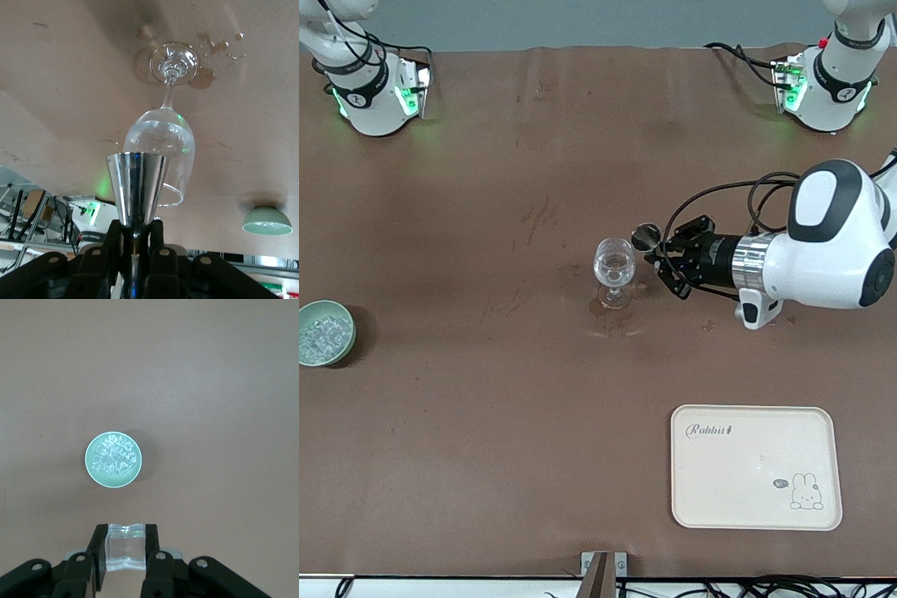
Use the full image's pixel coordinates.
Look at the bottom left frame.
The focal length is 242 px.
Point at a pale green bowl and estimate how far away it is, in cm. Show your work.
Location: (89, 462)
Edges: (84, 459), (142, 459)
Size in pixels = 142 − 84 = 58 px
Physical size ≈ 13.7 cm
Depth = focal length × physical size / size in pixels = 242 × 13.7 / 58 = 57.2 cm
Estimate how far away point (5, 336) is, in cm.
58.3
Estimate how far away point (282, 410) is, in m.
0.599
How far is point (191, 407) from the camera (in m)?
0.600
